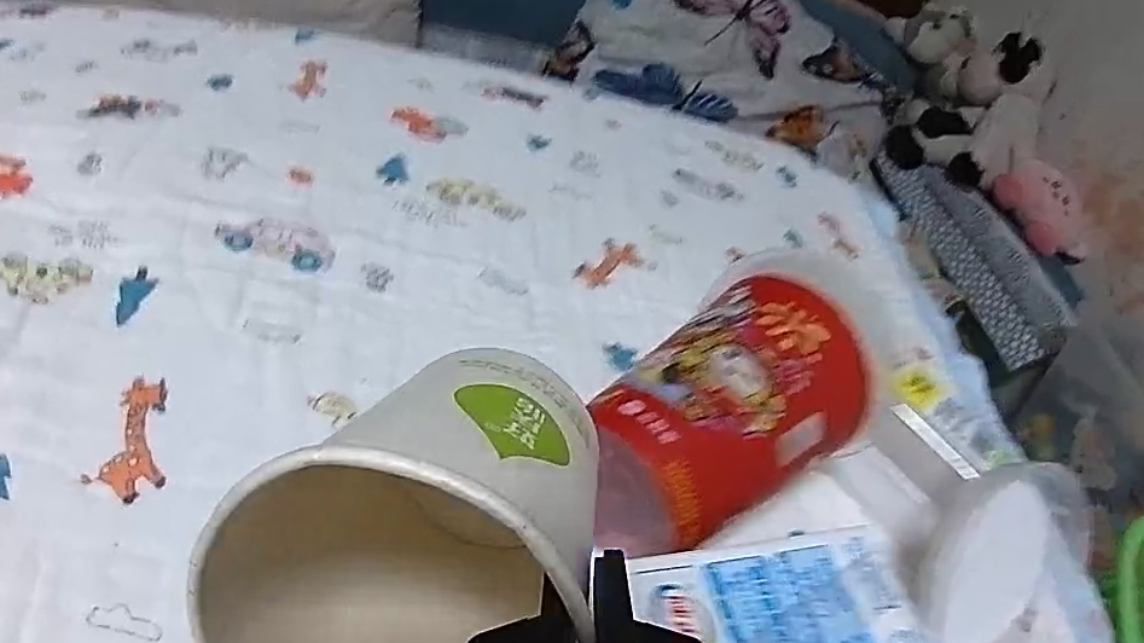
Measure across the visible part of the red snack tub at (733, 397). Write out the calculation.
True span ≈ 6.2 cm
Edges: (665, 341), (771, 497)
Apparent span = √((771 - 665)² + (497 - 341)²) = 189 px
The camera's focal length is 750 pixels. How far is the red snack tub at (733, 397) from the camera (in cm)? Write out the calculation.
Distance = focal length · true span / apparent span = 750 · 6.2 / 189 = 24.6 cm
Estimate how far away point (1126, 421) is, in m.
0.73
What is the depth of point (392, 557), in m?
0.14
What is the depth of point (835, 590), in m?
0.21
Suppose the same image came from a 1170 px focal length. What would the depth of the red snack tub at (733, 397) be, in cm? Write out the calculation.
Distance = focal length · true span / apparent span = 1170 · 6.2 / 189 = 38.4 cm
